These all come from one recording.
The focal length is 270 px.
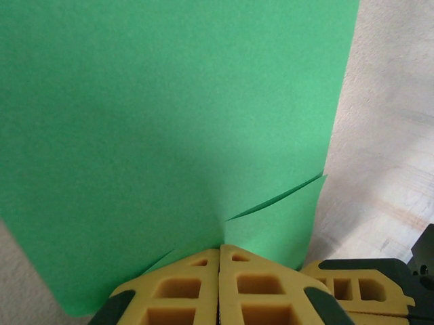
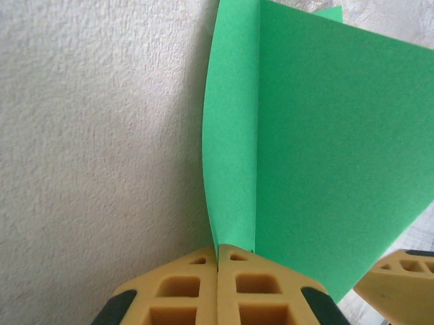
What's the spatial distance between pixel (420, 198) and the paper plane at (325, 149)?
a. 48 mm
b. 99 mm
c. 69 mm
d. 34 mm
d.
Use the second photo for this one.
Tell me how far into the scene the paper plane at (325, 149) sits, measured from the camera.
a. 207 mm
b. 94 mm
b.
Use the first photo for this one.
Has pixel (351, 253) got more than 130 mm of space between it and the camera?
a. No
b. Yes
b.
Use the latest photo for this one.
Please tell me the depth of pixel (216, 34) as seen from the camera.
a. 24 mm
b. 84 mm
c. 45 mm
b.
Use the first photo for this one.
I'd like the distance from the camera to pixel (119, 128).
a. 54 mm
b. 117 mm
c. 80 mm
a.
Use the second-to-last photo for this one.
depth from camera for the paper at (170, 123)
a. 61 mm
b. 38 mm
a.
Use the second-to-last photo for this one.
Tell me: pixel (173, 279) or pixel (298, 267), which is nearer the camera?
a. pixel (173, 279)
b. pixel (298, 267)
a.
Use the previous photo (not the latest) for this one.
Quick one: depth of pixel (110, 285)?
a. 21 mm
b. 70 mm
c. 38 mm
b.
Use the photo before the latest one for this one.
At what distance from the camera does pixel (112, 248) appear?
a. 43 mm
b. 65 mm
b.
